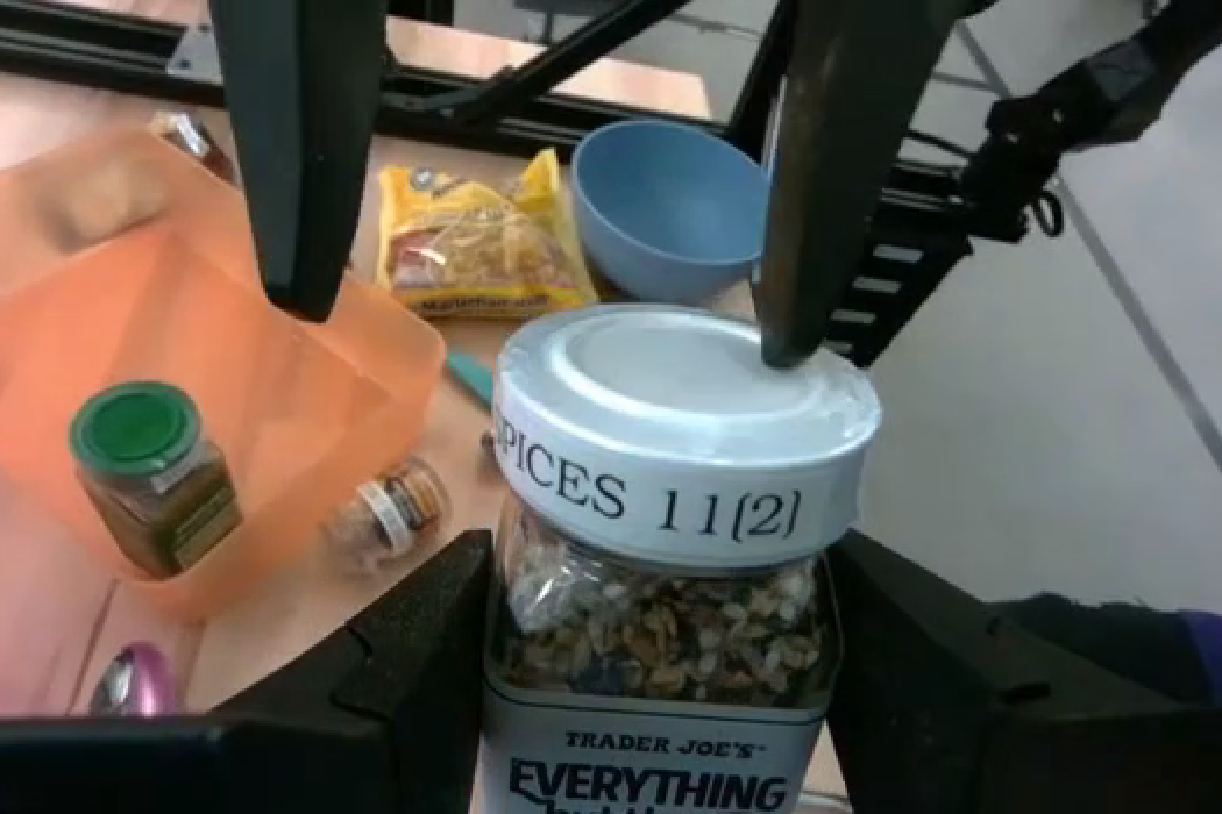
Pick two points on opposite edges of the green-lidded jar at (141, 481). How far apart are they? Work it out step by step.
Actual size ≈ 4.9 cm
Edge pixels: (96, 506), (213, 444)
Size in the image = √((213 - 96)² + (506 - 444)²) = 132 px
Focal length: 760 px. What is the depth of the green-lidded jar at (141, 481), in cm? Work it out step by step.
Distance from the camera = focal length · actual size / size in the image = 760 · 4.9 / 132 = 28.2 cm
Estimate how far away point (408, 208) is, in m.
0.49
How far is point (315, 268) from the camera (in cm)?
8.7
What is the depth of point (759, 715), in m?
0.08
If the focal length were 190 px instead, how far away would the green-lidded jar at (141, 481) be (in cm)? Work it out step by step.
Distance from the camera = focal length · actual size / size in the image = 190 · 4.9 / 132 = 7.1 cm
